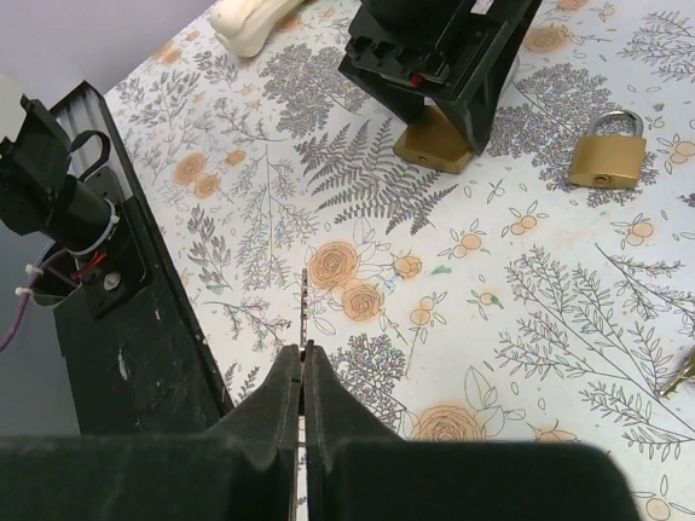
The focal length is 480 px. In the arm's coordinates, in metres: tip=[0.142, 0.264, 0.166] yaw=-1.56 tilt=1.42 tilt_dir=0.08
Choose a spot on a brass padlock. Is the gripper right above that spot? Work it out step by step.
Brass padlock: pixel (607, 160)
Where the gripper would land: (419, 452)
Gap right in the image: about 0.137 m
Gap up in the image: about 0.154 m
Image right, in the arm's axes = (cos(yaw), sin(yaw)) = (cos(-1.56), sin(-1.56)) = (0.011, -1.000)
Image up, in the arm's axes = (-sin(yaw), cos(yaw)) = (1.000, 0.011)
Move = gap right * image right + gap up * image up = 0.137 * (0.011, -1.000) + 0.154 * (1.000, 0.011) = (0.156, -0.135) m
Target = tip + move = (0.142, 0.264) + (0.156, -0.135) = (0.298, 0.129) m
Length of the move = sqrt(0.156^2 + (-0.135)^2) = 0.206 m
Lined up (within 0.02 m)? 0.206 >= 0.02, so no
